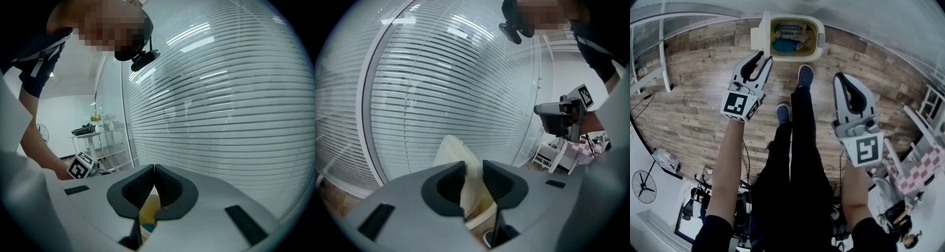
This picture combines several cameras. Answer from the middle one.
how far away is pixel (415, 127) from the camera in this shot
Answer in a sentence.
From the viewpoint of this photo, pixel (415, 127) is 17.2 cm away.
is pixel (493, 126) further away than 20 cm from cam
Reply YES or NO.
YES
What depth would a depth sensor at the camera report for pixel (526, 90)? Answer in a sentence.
From where the picture was taken, pixel (526, 90) is about 39.7 cm away.
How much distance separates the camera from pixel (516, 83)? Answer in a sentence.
Pixel (516, 83) has a depth from the camera of 32.5 cm.
